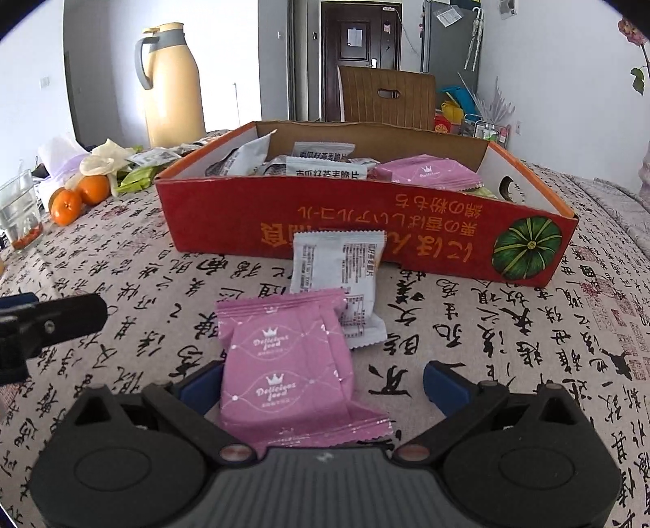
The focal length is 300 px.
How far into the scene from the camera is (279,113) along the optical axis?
2.79 metres

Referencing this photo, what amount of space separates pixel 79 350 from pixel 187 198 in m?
0.14

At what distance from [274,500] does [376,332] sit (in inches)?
5.22

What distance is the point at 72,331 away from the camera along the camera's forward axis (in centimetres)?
9.5

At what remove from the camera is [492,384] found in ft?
0.27

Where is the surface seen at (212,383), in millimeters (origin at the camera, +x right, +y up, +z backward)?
(-46, -37, -113)

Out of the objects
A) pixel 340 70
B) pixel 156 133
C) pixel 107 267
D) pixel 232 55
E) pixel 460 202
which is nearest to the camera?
pixel 460 202

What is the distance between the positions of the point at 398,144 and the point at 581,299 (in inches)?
11.32

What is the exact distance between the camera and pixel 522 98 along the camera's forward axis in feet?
4.20

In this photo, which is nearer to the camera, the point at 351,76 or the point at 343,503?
the point at 343,503

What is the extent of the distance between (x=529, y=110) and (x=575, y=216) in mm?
1760

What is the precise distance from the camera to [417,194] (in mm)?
175

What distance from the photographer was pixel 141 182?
358 mm

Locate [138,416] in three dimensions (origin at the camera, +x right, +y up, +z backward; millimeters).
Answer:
(-57, -37, -73)

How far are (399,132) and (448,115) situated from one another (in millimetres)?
2417

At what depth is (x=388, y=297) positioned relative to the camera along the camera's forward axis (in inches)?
7.93

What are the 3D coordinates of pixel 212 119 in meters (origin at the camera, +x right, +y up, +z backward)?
(-1.107, 1.695, -2.434)

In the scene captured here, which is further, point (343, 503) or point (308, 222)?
point (308, 222)

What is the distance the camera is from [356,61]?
3.52 metres

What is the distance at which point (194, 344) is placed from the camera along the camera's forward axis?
0.559ft

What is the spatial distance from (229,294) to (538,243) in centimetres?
22.8

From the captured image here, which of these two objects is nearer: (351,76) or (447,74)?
(351,76)

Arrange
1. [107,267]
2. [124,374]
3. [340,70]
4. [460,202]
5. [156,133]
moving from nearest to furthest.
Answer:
[124,374]
[460,202]
[107,267]
[156,133]
[340,70]
